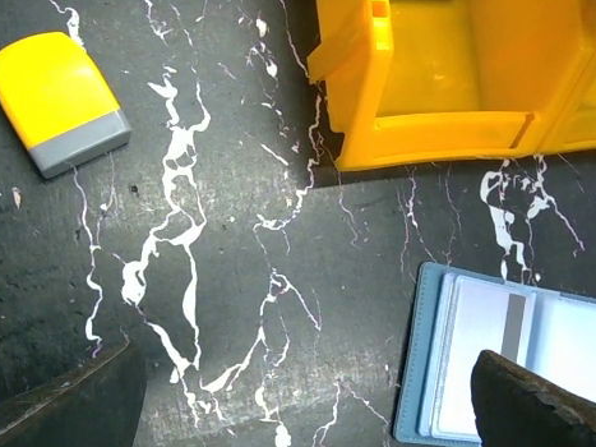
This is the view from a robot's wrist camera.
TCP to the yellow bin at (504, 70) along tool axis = 21.0 cm.
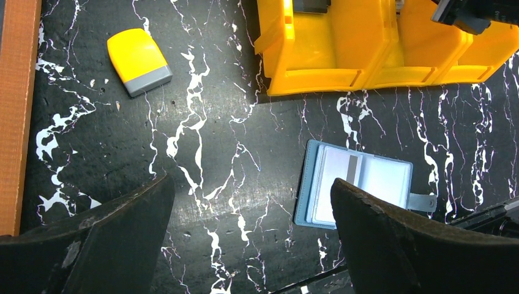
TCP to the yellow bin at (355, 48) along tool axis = 20.0 cm.
